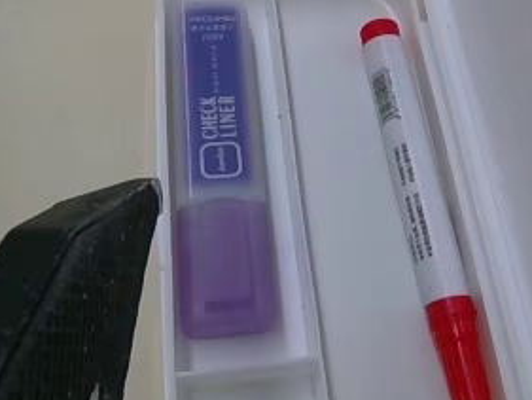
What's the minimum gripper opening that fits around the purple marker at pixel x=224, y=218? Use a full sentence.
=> A gripper closing on the purple marker at pixel x=224, y=218 needs an opening of about 24 millimetres.
